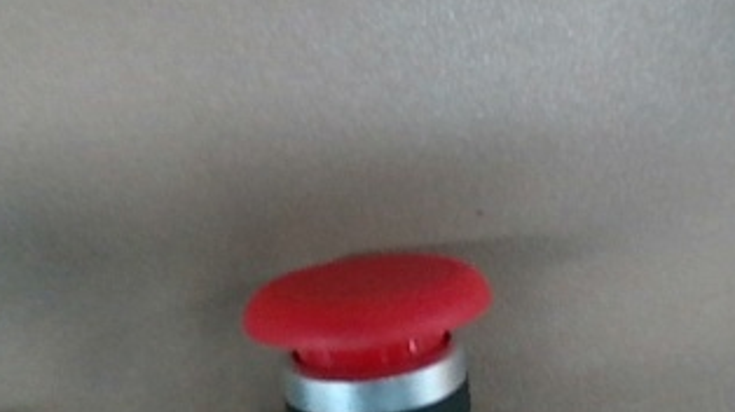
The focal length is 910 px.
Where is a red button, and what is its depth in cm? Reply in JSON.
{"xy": [359, 317], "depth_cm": 14.2}
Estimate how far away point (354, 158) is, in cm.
16.3
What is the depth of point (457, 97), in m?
0.163
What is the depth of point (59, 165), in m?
0.161
